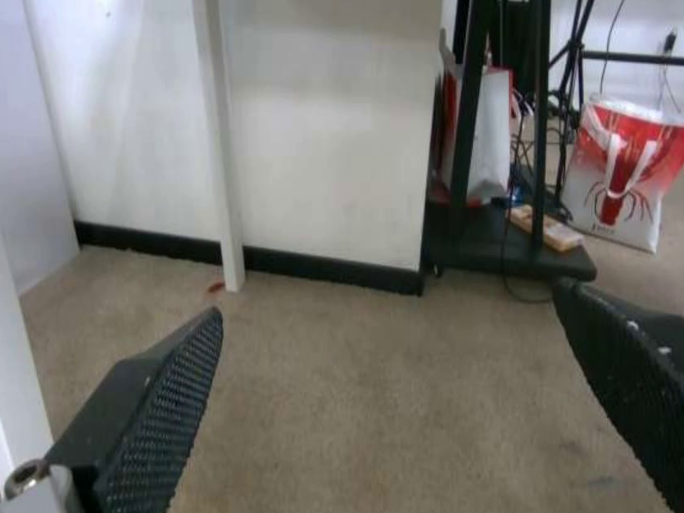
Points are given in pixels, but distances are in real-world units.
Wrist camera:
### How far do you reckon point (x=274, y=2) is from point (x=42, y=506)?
about 824mm

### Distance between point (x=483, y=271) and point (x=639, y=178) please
about 550mm

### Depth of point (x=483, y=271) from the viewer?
about 953mm

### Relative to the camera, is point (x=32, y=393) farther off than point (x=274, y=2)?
no

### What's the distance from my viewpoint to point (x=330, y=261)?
about 942mm

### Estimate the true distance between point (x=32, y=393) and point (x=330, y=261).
about 597mm

